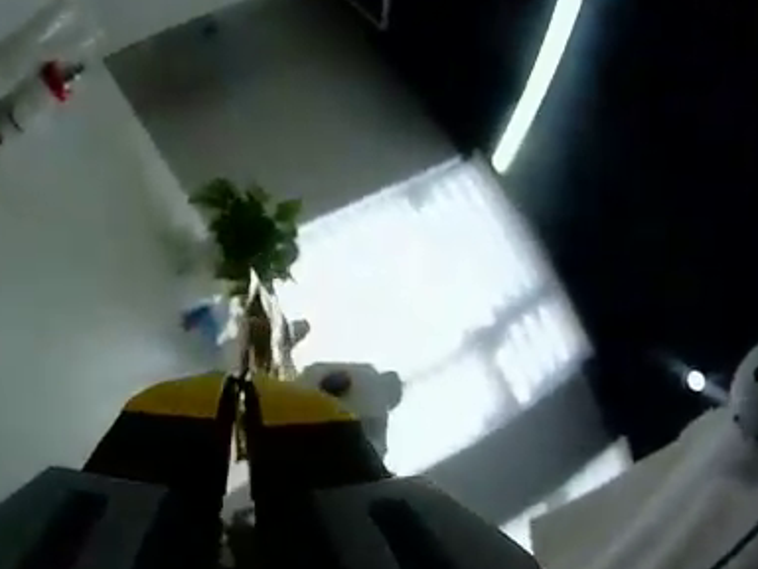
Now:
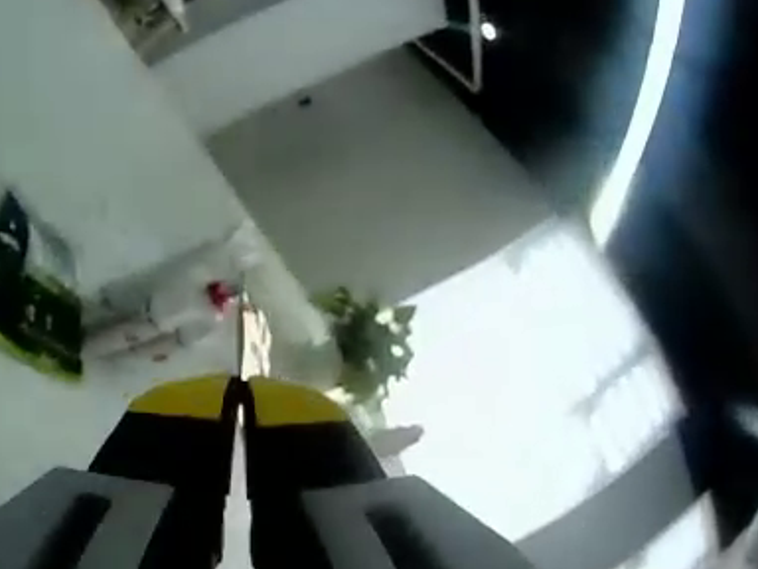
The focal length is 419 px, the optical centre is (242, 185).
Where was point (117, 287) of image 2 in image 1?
out of view
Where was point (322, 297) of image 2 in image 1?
[203, 192]
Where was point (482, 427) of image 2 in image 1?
[383, 355]
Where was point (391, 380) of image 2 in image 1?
[277, 280]
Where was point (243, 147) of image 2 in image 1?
[146, 73]
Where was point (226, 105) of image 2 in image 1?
[129, 28]
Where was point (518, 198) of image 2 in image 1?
[419, 136]
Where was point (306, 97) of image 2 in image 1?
[211, 25]
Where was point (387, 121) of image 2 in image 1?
[291, 53]
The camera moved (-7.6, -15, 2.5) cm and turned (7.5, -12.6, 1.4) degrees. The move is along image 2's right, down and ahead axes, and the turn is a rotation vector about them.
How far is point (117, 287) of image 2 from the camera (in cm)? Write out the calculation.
In image 1: out of view, so can't triangulate
Depth ≈ 35.0 cm
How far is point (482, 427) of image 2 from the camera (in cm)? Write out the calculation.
In image 1: (383, 355)
Lens distortion: too large to triangulate
Depth ≈ 181.8 cm
